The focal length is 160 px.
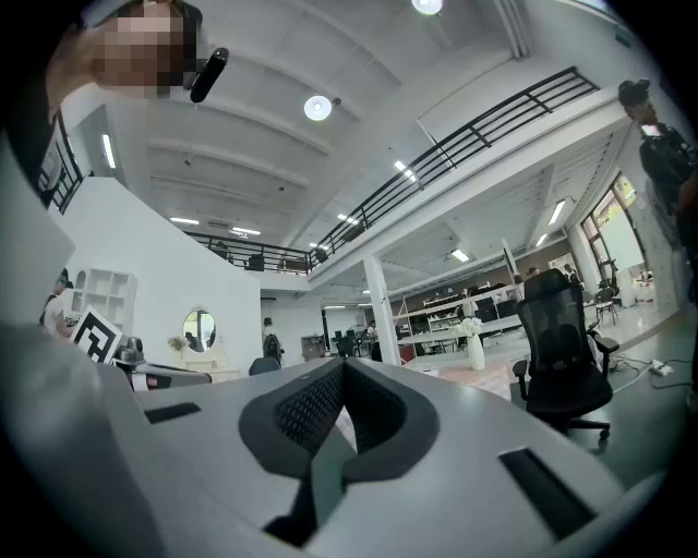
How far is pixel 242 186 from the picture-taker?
16.033 ft

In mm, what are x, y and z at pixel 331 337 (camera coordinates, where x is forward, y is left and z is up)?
(5802, 601, -2280)

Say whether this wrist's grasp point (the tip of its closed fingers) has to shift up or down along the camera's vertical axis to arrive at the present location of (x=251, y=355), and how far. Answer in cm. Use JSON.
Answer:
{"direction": "down", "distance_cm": 112.2}

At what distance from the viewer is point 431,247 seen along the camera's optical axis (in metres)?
3.61

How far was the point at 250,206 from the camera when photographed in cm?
585.4

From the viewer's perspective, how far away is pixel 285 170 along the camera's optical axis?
4774mm

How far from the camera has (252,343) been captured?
7.018ft

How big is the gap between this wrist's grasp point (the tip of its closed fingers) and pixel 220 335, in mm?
2605

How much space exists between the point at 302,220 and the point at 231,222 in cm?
347.9

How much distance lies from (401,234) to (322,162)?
13.467 ft

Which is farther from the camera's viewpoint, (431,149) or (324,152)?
(324,152)

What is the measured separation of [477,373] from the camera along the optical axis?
0.60m

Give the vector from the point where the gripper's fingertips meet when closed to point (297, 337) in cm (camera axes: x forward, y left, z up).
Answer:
(486.0, 160.2, -193.8)

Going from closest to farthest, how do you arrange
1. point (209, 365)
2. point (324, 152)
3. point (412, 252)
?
point (209, 365)
point (412, 252)
point (324, 152)

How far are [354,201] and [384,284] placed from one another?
15.589 feet

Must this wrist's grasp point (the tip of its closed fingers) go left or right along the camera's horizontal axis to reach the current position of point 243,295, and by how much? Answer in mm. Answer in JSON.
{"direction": "left", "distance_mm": 1609}

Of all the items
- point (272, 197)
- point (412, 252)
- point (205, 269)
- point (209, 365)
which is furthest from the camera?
point (272, 197)

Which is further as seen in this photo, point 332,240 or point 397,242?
point 332,240

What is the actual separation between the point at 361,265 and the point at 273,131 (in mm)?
4481

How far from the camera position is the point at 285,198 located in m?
5.85

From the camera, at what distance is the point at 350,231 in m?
3.89

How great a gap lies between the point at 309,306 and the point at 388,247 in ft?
12.42

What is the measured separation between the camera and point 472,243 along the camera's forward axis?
11.085 ft

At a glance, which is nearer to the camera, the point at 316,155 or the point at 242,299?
the point at 242,299

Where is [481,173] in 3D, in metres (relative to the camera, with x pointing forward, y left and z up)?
(1.568, -1.735, 1.316)

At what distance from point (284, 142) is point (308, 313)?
18.007ft

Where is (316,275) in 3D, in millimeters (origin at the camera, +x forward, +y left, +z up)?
(4411, 830, 5)
